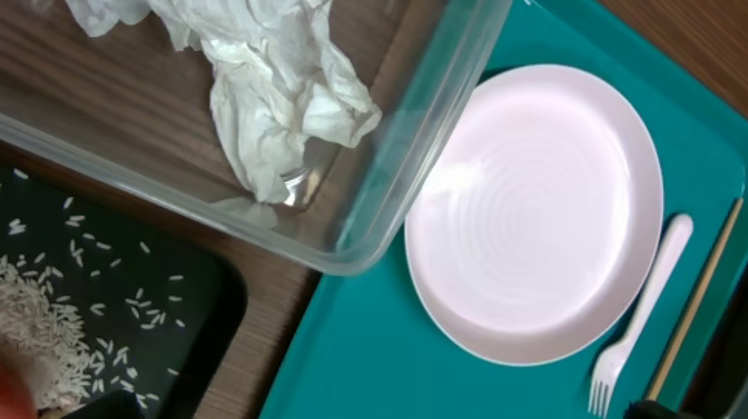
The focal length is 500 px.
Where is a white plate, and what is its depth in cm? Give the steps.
Pixel: (534, 219)
Opposite edges: (469, 352), (612, 87)
Apparent span = √((612 − 469)² + (352 − 87)²) = 301 px
Actual span ≈ 18.8 cm
Depth = focal length × actual span / apparent span = 500 × 18.8 / 301 = 31.2 cm
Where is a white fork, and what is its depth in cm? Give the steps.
Pixel: (614, 358)
Opposite edges: (591, 411), (683, 214)
Apparent span = √((683 − 591)² + (411 − 214)²) = 217 px
Actual span ≈ 16.0 cm
Depth = focal length × actual span / apparent span = 500 × 16.0 / 217 = 36.9 cm
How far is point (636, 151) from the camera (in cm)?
32.9
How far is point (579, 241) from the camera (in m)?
0.34
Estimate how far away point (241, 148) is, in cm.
25.4
